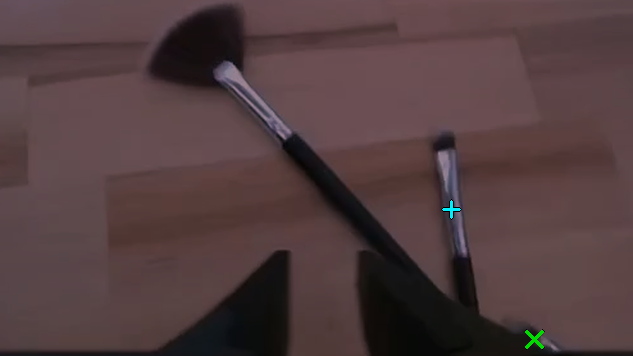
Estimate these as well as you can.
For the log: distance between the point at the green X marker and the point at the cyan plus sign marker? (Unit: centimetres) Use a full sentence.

Between the point at the green X marker and the point at the cyan plus sign marker, the distance is 5.4cm.

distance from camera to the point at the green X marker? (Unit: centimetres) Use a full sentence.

Seen from the camera, the point at the green X marker lies at a depth of 14.9cm.

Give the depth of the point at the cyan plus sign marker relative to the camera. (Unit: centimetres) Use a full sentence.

The camera sees the point at the cyan plus sign marker at a depth of 16.1cm.

